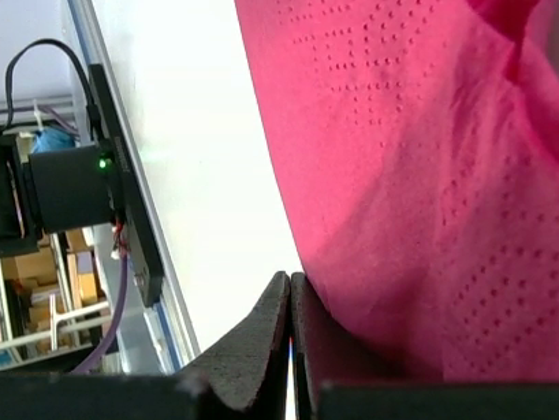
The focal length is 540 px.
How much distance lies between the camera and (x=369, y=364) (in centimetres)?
8.7

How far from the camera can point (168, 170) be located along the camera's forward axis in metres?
0.292

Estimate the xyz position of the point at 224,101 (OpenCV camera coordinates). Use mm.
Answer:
(-19, -38, 188)

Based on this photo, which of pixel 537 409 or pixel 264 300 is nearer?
pixel 537 409

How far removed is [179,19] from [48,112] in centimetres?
58.4

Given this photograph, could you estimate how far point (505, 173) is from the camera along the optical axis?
0.220ft

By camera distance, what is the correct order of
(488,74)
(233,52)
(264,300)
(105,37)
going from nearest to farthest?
1. (488,74)
2. (264,300)
3. (233,52)
4. (105,37)

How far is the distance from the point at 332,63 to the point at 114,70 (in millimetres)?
332

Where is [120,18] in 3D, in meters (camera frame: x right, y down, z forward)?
(-0.099, -0.119, 0.337)

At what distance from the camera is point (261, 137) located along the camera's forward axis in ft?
0.537

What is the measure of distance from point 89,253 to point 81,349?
0.670 metres

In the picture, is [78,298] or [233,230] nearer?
[233,230]

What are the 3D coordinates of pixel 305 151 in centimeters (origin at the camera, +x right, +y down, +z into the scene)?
(0.6, -1.3, 12.1)

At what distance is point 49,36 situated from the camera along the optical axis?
66.8cm

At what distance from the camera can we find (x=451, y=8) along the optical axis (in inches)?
2.94

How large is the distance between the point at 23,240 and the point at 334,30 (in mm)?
338

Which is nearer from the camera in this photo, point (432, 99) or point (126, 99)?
point (432, 99)

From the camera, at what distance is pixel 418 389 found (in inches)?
1.30

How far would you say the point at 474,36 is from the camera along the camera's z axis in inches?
2.79

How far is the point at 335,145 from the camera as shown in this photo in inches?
4.38

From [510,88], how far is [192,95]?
0.575 feet

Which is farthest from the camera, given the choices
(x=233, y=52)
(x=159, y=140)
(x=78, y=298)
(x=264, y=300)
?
(x=78, y=298)

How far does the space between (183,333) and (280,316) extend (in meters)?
0.250
